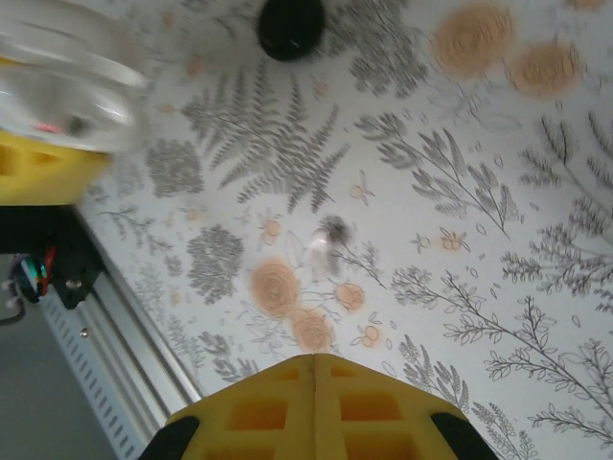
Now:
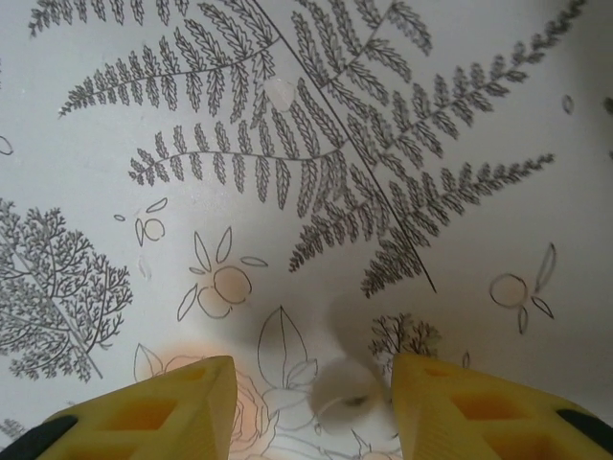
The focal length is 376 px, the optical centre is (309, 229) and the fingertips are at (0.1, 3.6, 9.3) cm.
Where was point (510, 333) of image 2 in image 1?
[363, 207]
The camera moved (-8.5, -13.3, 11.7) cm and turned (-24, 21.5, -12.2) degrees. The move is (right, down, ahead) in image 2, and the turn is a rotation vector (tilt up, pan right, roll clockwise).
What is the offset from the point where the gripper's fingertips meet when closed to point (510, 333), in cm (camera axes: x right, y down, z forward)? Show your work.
Same point in image 1: (363, 207)
Lens distortion: small
Corrected for the turn = (363, 207) rotated by (24, -21.5, 12.2) degrees = (240, 30)
Disparity in y = 30 - 333 = -303 px
Pixels from centre = 30 - 229 = -199 px
Depth = (focal length * move down - pixels from centre * move ahead) / disparity = (376 * (-13.3) - (-199) * 11.7) / (-303) = (-5000.8 - (-2328.3)) / (-303) = -2672.5 / (-303) = 8.8 cm
Right of the camera = (x - centre x) * depth / focal length = (510 - 309) * 8.8 / 376 = 4.7 cm
Down from the camera = (y - centre y) * depth / focal length = (333 - 229) * 8.8 / 376 = 2.4 cm
From the fingertips = (right, down, depth) - fingertips = (4.7, 2.4, 8.8) - (0.1, 3.6, 9.3) = (4.6, -1.2, -0.5) cm
Between the fingers? maybe
